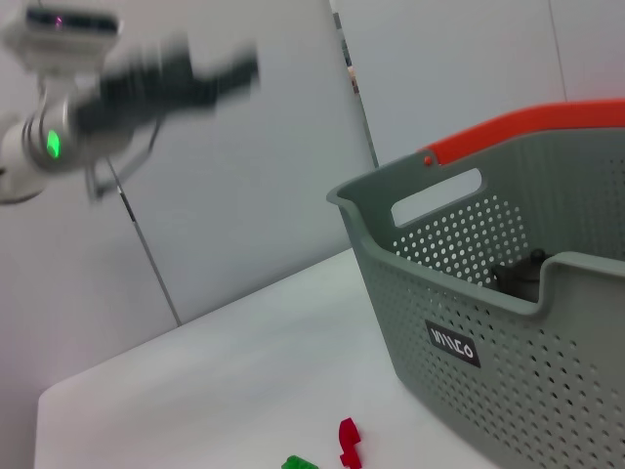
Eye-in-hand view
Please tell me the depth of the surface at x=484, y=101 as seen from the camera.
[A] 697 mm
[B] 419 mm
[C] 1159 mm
[A]
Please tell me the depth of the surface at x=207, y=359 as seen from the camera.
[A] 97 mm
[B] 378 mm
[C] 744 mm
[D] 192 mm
[C]
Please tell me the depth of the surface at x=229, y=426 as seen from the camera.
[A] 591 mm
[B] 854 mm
[A]
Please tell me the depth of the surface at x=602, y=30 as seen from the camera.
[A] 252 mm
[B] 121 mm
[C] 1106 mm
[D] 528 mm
[D]
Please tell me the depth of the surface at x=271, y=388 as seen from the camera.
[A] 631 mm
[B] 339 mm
[A]
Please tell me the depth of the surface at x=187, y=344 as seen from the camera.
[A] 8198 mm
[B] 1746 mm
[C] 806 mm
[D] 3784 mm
[C]
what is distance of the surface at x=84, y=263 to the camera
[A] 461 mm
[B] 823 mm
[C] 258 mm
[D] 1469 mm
[B]
